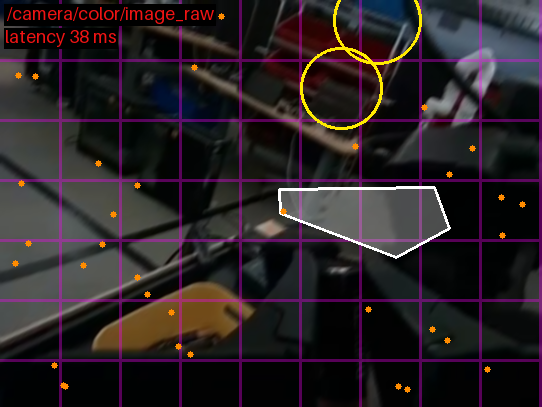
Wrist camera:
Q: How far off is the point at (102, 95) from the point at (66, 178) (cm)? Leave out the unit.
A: 64
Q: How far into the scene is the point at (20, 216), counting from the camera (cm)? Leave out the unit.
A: 195
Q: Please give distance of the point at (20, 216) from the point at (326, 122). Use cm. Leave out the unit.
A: 199
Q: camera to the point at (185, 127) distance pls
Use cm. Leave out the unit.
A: 240
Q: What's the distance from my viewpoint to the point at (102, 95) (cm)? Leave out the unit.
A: 265
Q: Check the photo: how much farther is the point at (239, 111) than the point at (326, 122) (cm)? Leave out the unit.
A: 84
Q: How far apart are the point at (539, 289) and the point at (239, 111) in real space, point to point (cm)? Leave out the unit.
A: 322
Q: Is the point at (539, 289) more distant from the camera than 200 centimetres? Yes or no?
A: Yes
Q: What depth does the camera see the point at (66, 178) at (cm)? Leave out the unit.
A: 244
